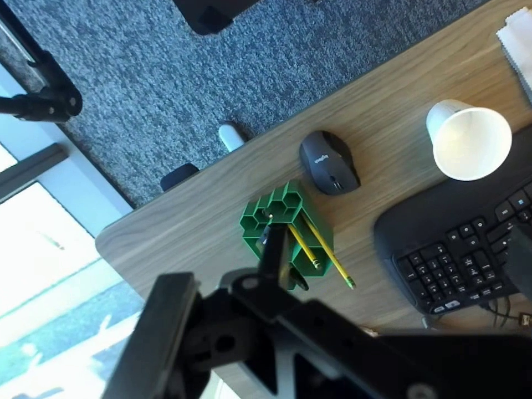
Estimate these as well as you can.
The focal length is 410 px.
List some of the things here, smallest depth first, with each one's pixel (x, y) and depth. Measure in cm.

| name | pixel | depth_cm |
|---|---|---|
| white paper cup | [470, 143] | 52.4 |
| black computer mouse | [327, 159] | 55.6 |
| green pen holder | [288, 203] | 58.2 |

